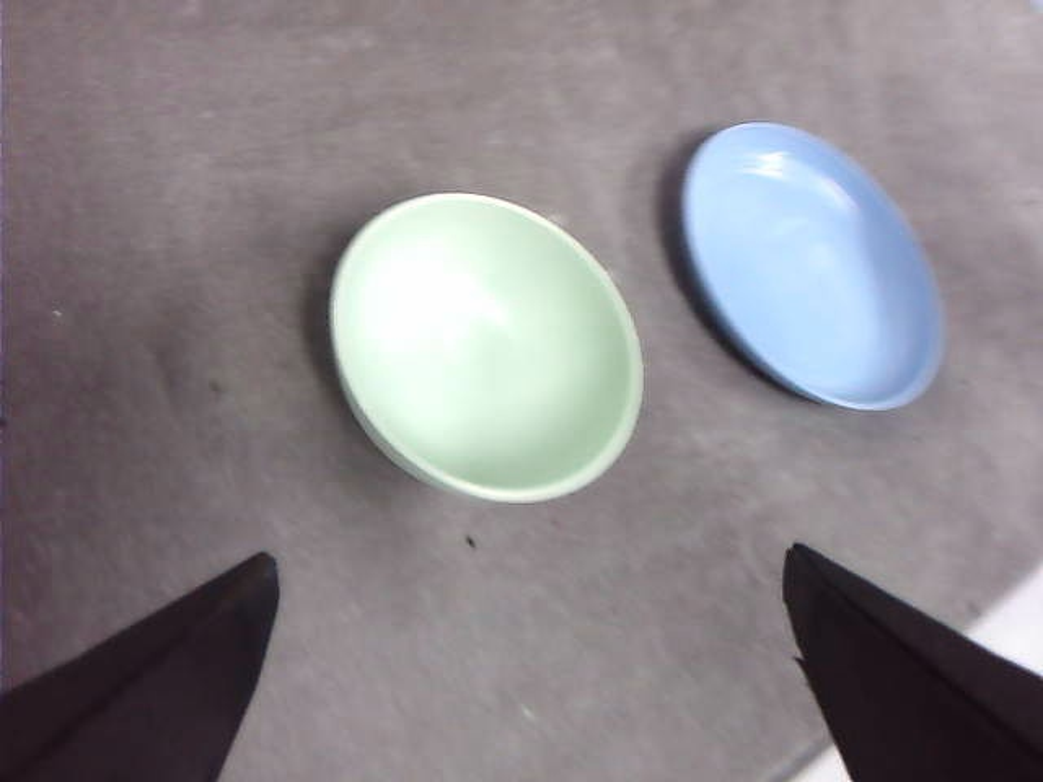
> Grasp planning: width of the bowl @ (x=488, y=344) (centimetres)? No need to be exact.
14 centimetres.
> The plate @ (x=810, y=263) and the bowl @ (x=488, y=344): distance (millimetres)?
261 millimetres.
